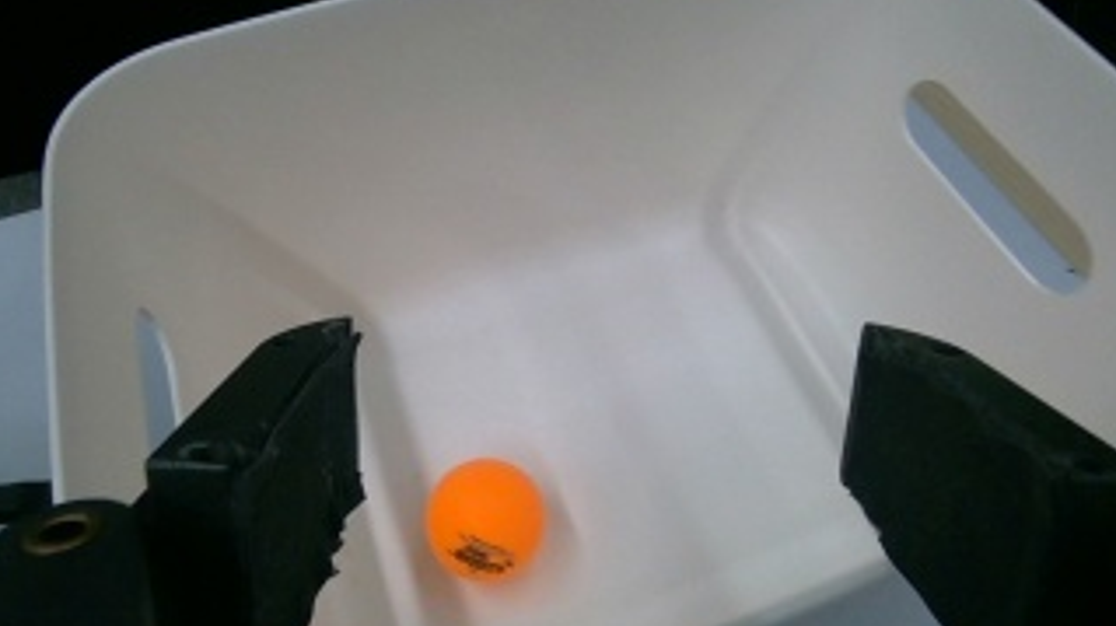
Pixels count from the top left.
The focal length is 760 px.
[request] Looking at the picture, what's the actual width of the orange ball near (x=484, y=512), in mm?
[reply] About 38 mm across.
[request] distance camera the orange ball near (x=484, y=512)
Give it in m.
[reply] The orange ball near (x=484, y=512) sits about 0.243 m away.
